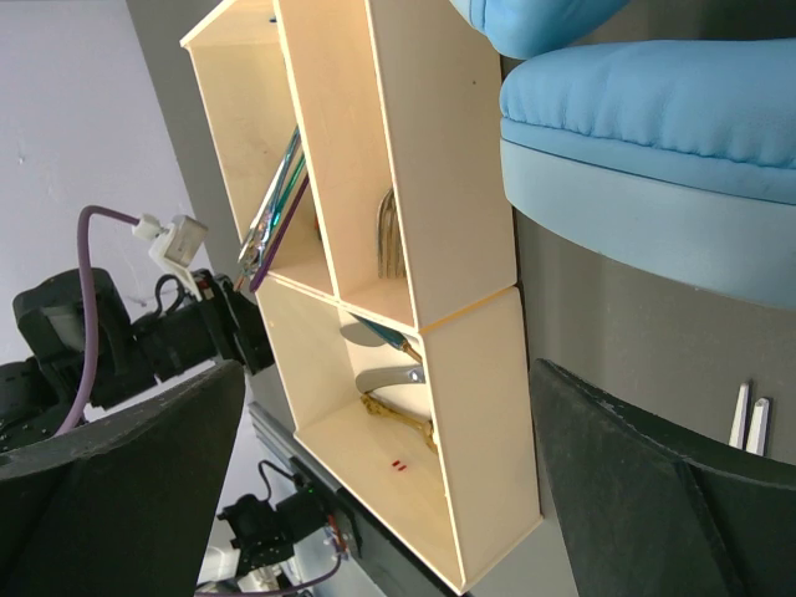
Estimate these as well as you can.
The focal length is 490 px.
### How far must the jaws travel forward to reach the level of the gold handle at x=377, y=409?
126 millimetres or so.

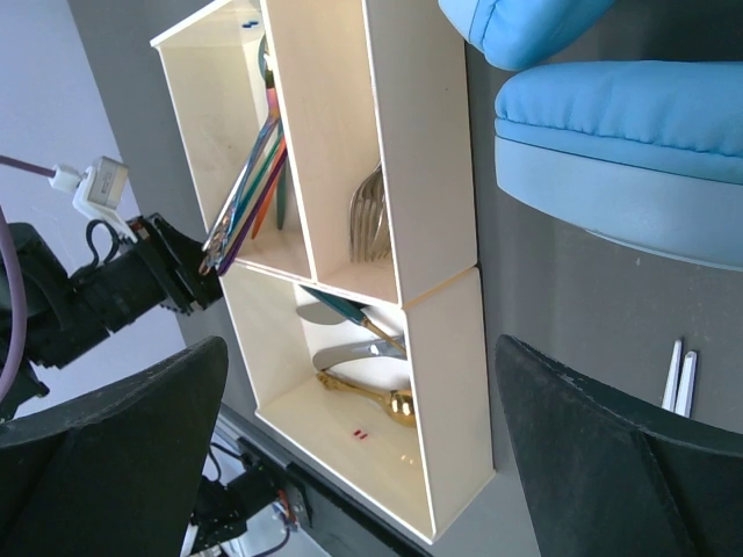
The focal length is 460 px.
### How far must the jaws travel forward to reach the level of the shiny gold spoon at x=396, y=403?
81 millimetres or so.

